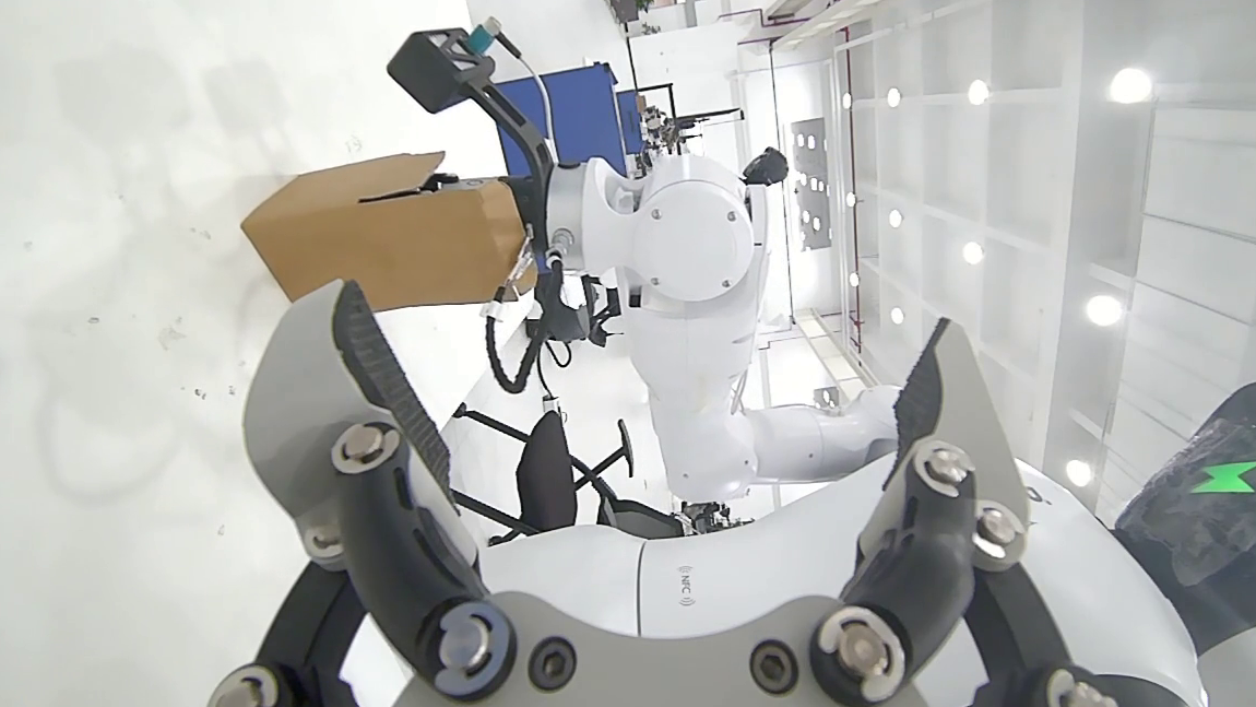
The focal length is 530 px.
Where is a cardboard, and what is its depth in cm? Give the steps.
Location: (418, 245)
Edges: (253, 243), (521, 221)
Apparent size = √((521 - 253)² + (243 - 221)²) = 269 px
True size ≈ 17.2 cm
Depth = focal length · true size / apparent size = 530 · 17.2 / 269 = 33.9 cm
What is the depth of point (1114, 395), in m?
5.32
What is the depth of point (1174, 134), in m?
4.26
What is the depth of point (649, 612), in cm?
42.8
